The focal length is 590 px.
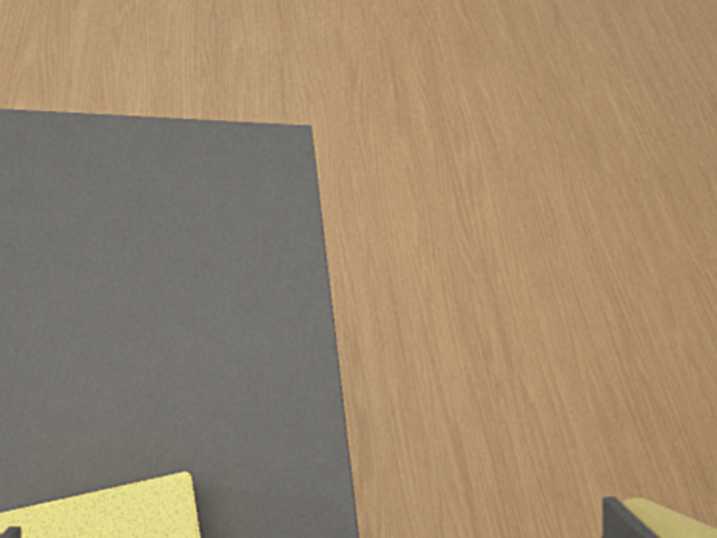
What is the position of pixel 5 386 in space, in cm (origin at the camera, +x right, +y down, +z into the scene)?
(-22.4, 7.4, 36.1)

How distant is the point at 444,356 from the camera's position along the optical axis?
54.50 inches

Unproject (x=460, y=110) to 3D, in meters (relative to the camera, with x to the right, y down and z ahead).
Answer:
(0.300, -0.471, 1.787)

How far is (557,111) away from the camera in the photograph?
188.5 centimetres

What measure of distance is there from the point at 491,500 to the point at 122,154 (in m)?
1.079

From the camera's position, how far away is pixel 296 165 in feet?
1.639

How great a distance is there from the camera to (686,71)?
2144 mm

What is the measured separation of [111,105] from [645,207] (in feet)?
4.949

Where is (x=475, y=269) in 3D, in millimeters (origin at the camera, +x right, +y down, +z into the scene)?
(294, 0, 1524)

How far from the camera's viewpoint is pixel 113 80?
152.9 cm

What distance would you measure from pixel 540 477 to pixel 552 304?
43.4cm

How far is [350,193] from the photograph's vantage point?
60.72 inches

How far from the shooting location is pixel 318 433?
39.7 centimetres

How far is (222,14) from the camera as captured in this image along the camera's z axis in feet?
5.719

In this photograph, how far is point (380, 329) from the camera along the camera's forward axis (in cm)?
137.7
